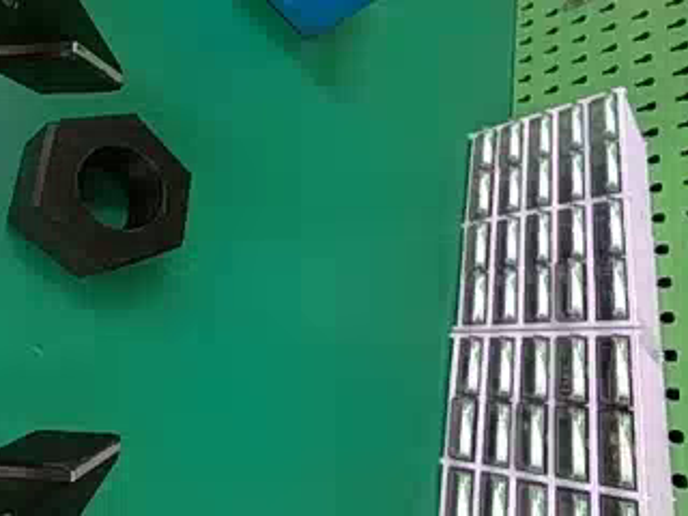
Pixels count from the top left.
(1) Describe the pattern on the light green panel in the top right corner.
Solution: Rows of small dark holes
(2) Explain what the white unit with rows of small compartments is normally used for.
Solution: It is normally used for storing and sorting small parts.
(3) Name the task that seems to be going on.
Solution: Picking up a black hexagonal nut
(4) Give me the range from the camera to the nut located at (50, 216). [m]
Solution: 0.237 m
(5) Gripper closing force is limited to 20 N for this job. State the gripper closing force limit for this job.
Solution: 20 N
